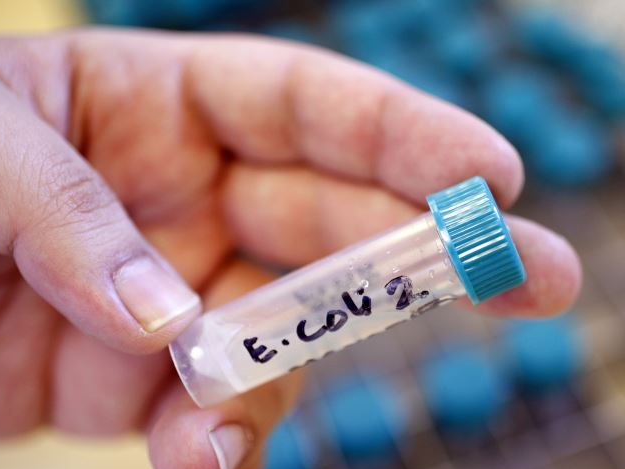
A ruler laid along the plastic sample vial would read about 2.2 inches.
Lengthwise, the ribbed cap seen at <477, 239> comes in at around 0.7 inches.
